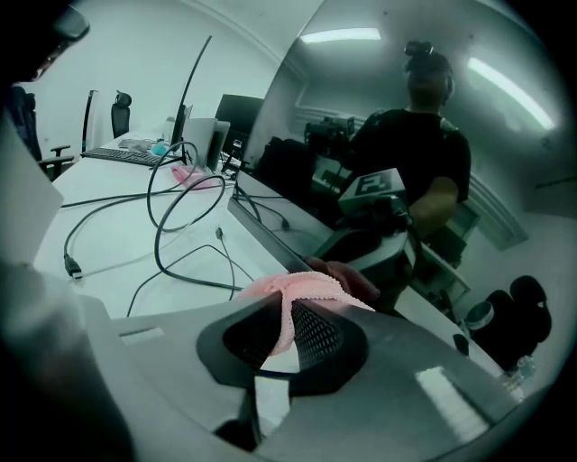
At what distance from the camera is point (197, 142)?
0.58 m

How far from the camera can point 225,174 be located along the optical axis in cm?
66.0

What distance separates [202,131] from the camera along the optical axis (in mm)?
543

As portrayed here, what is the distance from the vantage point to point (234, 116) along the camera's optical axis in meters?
0.66

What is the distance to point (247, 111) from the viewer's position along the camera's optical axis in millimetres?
630

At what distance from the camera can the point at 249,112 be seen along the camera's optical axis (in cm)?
62.8

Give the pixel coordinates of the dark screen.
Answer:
[388, 109]

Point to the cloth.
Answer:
(302, 290)

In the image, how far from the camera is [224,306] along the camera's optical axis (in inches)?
2.73

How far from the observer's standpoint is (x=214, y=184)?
461 millimetres

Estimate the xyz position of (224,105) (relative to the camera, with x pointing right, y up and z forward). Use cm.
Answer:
(-42.0, 77.6, 65.5)
